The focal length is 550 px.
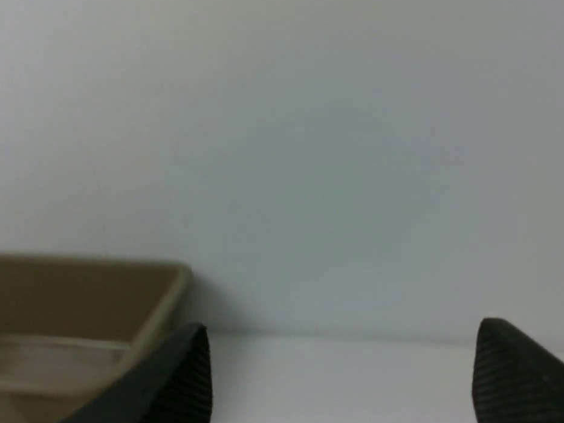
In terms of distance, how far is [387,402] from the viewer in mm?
553

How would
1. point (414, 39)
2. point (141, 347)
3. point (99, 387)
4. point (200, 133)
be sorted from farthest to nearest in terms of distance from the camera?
point (200, 133)
point (414, 39)
point (141, 347)
point (99, 387)

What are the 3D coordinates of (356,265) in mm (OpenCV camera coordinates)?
(89, 65, 647)

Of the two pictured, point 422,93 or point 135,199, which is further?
point 135,199

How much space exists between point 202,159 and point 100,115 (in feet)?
0.38

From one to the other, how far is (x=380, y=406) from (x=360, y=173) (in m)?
0.25

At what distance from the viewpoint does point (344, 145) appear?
600 millimetres

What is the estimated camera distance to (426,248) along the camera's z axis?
63.2cm

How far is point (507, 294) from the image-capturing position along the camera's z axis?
642 millimetres

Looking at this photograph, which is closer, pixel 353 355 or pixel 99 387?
pixel 99 387

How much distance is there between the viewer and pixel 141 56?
1.935ft

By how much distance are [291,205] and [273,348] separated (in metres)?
0.17

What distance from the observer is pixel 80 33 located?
0.59 meters

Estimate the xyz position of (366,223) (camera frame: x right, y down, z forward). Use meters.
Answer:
(0.098, 0.014, 0.629)

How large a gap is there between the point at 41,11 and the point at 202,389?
57.8cm

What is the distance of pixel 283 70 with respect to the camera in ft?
1.90

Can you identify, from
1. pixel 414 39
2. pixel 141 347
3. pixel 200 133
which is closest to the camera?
pixel 141 347

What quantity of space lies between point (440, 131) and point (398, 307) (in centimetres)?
22.1

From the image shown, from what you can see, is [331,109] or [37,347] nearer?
[331,109]

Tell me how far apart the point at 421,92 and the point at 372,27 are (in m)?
0.08

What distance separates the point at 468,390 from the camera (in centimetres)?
57.1

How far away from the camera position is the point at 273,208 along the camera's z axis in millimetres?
633

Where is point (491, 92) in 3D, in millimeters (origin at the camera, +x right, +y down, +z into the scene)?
(220, -125, 565)
